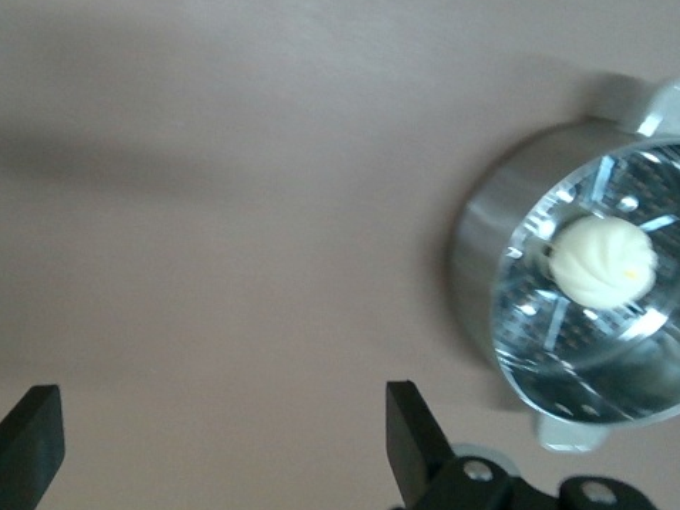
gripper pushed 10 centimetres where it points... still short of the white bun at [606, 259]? yes
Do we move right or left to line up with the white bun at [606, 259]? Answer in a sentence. I'm going with right.
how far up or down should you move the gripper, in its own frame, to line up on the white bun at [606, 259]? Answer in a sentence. The gripper should go 2.7 centimetres down.
